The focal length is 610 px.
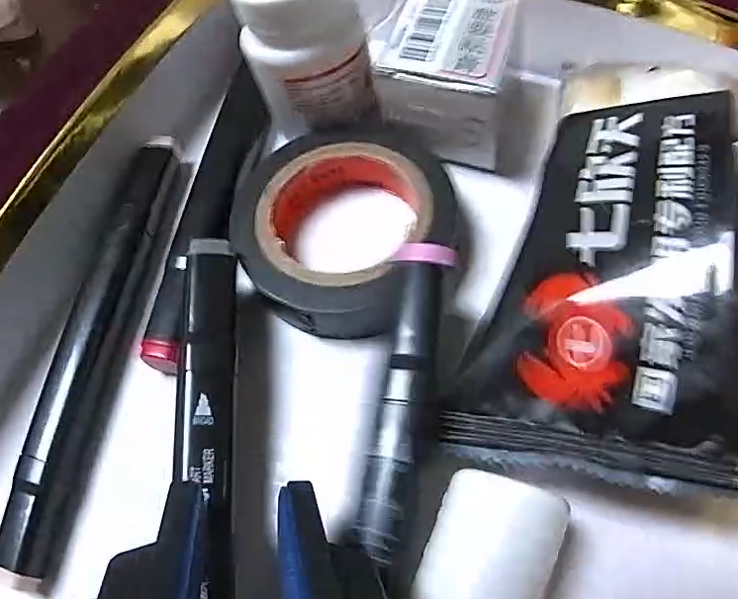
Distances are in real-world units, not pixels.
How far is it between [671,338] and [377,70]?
100mm

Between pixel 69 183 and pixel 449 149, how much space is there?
0.116 metres

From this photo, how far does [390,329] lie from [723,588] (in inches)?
4.20

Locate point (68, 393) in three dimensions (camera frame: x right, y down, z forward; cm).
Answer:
(-8.2, 2.6, 15.2)

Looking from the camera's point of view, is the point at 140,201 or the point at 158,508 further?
the point at 140,201

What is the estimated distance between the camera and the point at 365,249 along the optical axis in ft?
0.547

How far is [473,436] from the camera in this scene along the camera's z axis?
13.0cm

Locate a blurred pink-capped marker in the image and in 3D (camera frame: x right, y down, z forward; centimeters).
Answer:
(400,390), at (0.7, 2.0, 13.5)

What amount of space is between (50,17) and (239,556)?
4.383ft

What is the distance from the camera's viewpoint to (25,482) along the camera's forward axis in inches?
5.50

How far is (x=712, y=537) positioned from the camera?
119 mm

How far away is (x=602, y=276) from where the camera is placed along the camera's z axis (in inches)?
5.08

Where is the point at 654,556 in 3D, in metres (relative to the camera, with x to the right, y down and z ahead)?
(0.068, 0.055, 0.119)

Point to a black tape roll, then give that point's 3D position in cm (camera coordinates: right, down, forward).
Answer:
(345, 237), at (-0.6, -1.7, 17.0)

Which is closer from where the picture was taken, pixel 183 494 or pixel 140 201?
pixel 183 494

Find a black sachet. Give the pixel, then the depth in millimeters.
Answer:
(622,311), 123 millimeters

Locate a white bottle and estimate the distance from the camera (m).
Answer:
[306, 40], 0.152 m

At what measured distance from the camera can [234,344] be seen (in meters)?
0.149

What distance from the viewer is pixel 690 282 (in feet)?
0.390

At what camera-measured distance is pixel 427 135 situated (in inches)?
6.74

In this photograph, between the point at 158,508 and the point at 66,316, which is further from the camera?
the point at 66,316

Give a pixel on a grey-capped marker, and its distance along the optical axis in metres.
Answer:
[204, 450], 0.134 metres

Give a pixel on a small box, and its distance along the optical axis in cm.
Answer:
(454,64), 15.5 cm
